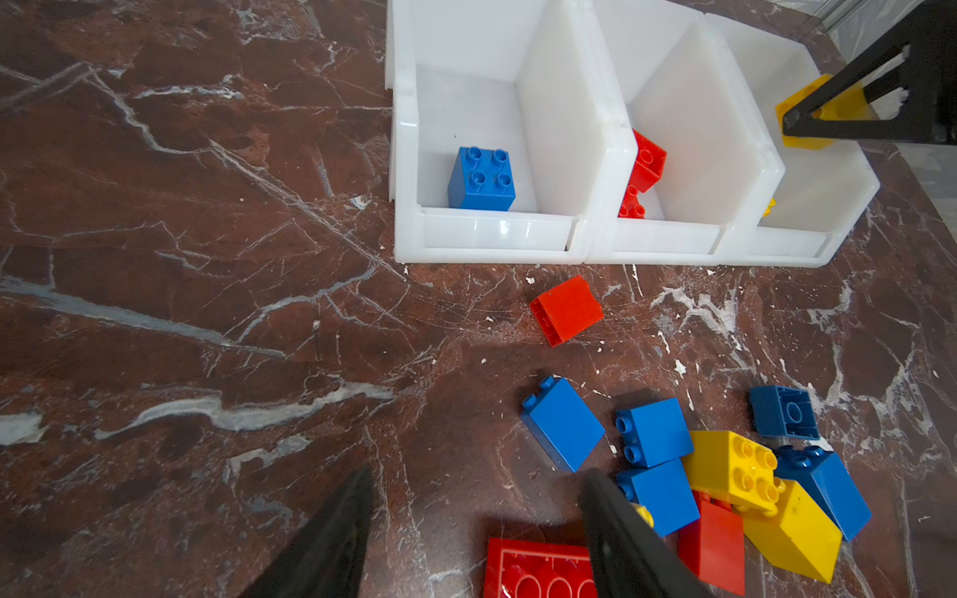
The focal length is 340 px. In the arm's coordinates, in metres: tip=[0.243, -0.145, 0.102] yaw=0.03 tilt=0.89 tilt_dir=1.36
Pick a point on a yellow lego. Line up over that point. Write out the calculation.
Yellow lego: at (795, 536)
Going straight down, the gripper lands at: (422, 469)
Gap right in the picture ≈ 0.213 m
Gap up in the picture ≈ -0.036 m
Picture right, in the arm's axes = (cos(yaw), sin(yaw)) = (cos(0.03), sin(0.03)) = (1.000, 0.030)
Picture up, in the arm's axes = (-sin(yaw), cos(yaw)) = (-0.030, 1.000)
Move = gap right * picture right + gap up * picture up = 0.213 * (1.000, 0.030) + (-0.036) * (-0.030, 1.000) = (0.214, -0.030) m
New position = tip + move = (0.243, -0.145) + (0.214, -0.030) = (0.457, -0.175) m
Length of the move = sqrt(0.214^2 + (-0.030)^2) = 0.216 m
Lined up to begin with (within 0.02 m)? 0.216 >= 0.02, so no
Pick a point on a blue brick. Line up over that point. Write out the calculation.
Blue brick: at (566, 428)
Going straight down, the gripper lands at: (422, 469)
Gap right in the picture ≈ 0.079 m
Gap up in the picture ≈ 0.019 m
Picture right, in the arm's axes = (cos(yaw), sin(yaw)) = (cos(0.03), sin(0.03)) = (1.000, 0.030)
Picture up, in the arm's axes = (-sin(yaw), cos(yaw)) = (-0.030, 1.000)
Move = gap right * picture right + gap up * picture up = 0.079 * (1.000, 0.030) + 0.019 * (-0.030, 1.000) = (0.078, 0.021) m
New position = tip + move = (0.243, -0.145) + (0.078, 0.021) = (0.321, -0.124) m
Length of the move = sqrt(0.078^2 + 0.021^2) = 0.081 m
Lined up to begin with (within 0.02 m)? 0.081 >= 0.02, so no
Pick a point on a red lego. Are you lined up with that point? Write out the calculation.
Red lego: at (566, 310)
Going straight down, the gripper lands at: (422, 469)
Gap right in the picture ≈ 0.086 m
Gap up in the picture ≈ 0.086 m
Picture right, in the arm's axes = (cos(yaw), sin(yaw)) = (cos(0.03), sin(0.03)) = (1.000, 0.030)
Picture up, in the arm's axes = (-sin(yaw), cos(yaw)) = (-0.030, 1.000)
Move = gap right * picture right + gap up * picture up = 0.086 * (1.000, 0.030) + 0.086 * (-0.030, 1.000) = (0.083, 0.089) m
New position = tip + move = (0.243, -0.145) + (0.083, 0.089) = (0.326, -0.056) m
Length of the move = sqrt(0.083^2 + 0.089^2) = 0.122 m
Lined up (within 0.02 m)? 0.122 >= 0.02, so no
